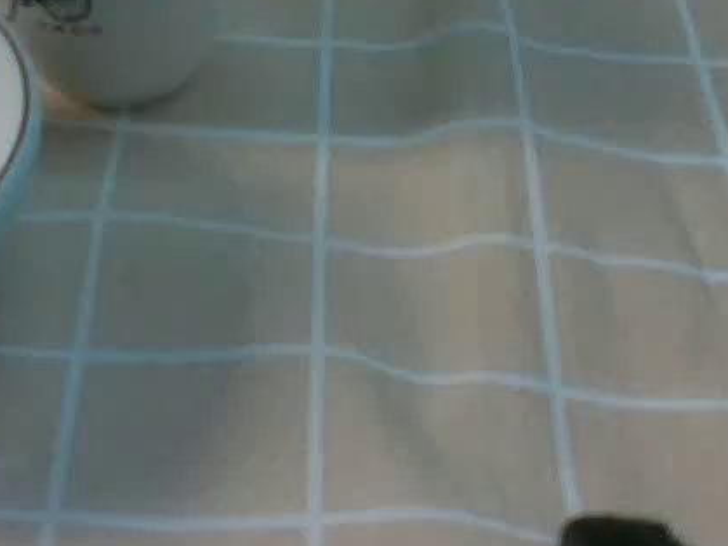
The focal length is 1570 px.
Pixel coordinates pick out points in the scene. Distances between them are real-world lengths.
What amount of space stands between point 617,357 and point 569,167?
0.197 ft

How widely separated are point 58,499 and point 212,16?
12.7cm

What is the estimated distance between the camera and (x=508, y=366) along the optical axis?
12.55 inches

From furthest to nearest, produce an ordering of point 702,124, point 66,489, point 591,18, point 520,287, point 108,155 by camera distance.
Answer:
point 591,18
point 702,124
point 108,155
point 520,287
point 66,489

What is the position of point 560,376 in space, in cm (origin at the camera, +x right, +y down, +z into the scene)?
(3.9, 2.0, 31.9)

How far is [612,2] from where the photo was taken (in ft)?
1.383

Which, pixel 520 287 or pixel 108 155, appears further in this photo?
pixel 108 155

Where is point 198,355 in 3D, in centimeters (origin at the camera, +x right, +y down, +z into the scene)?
(-3.3, 1.7, 31.5)

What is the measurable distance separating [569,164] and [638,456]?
0.088 m

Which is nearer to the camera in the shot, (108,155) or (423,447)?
(423,447)

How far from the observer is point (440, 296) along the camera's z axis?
1.093 feet

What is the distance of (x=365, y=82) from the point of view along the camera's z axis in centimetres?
38.8

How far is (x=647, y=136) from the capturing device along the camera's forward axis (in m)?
0.379

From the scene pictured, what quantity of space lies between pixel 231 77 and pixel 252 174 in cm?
3.8

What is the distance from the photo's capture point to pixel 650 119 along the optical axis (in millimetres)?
384

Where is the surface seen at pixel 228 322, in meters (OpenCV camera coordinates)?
(-0.028, 0.010, 0.322)

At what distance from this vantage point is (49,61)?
0.363 metres

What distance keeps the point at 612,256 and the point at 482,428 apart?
0.060 metres

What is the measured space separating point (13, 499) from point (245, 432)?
4.6cm

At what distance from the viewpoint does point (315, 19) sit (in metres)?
0.406

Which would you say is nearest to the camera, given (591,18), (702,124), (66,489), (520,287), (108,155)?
(66,489)

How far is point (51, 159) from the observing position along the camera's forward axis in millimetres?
357

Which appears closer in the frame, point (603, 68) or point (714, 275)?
point (714, 275)
